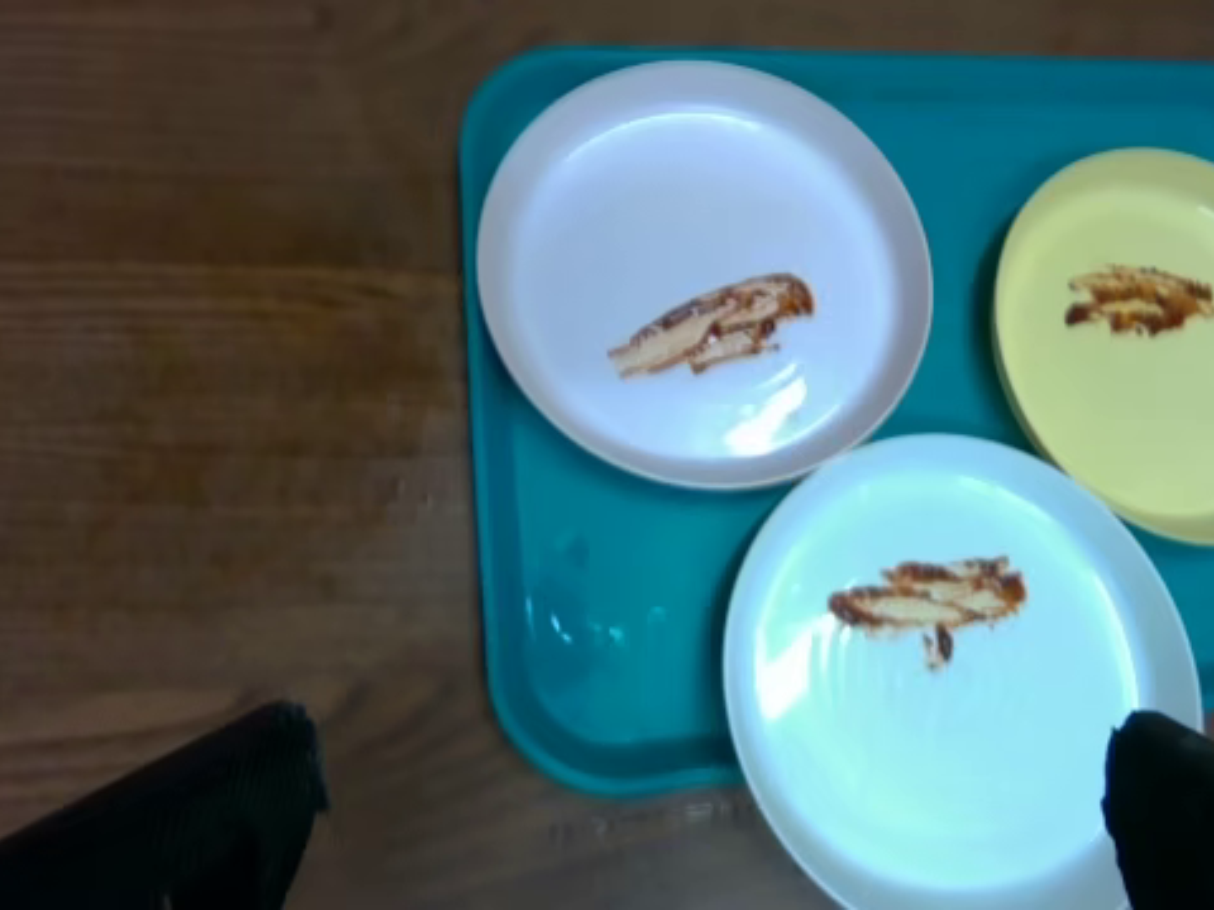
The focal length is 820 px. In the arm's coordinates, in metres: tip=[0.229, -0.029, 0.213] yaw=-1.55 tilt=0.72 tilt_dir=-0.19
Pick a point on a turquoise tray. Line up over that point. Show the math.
Turquoise tray: pixel (613, 552)
Where the gripper would land: (602, 688)
Offset right in the image ~ 0.002 m
Offset up in the image ~ 0.051 m
Image right, in the arm's axes = (cos(yaw), sin(yaw)) = (cos(-1.55), sin(-1.55)) = (0.021, -1.000)
Image up, in the arm's axes = (-sin(yaw), cos(yaw)) = (1.000, 0.021)
Move = offset right * image right + offset up * image up = 0.002 * (0.021, -1.000) + 0.051 * (1.000, 0.021) = (0.051, -0.001) m
Target = tip + move = (0.229, -0.029) + (0.051, -0.001) = (0.280, -0.030) m
Distance to move = sqrt(0.051**2 + (-0.001)**2) = 0.051 m
Lined up to begin with (within 0.02 m)? 0.051 >= 0.02, so no
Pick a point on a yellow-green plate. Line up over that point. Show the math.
Yellow-green plate: pixel (1197, 408)
Where the gripper would land: (602, 688)
Offset right in the image ~ 0.269 m
Offset up in the image ~ 0.124 m
Image right, in the arm's axes = (cos(yaw), sin(yaw)) = (cos(-1.55), sin(-1.55)) = (0.021, -1.000)
Image up, in the arm's axes = (-sin(yaw), cos(yaw)) = (1.000, 0.021)
Move = offset right * image right + offset up * image up = 0.269 * (0.021, -1.000) + 0.124 * (1.000, 0.021) = (0.130, -0.266) m
Target = tip + move = (0.229, -0.029) + (0.130, -0.266) = (0.359, -0.295) m
Distance to move = sqrt(0.130**2 + (-0.266)**2) = 0.296 m
Lined up to begin with (within 0.02 m)? 0.296 >= 0.02, so no
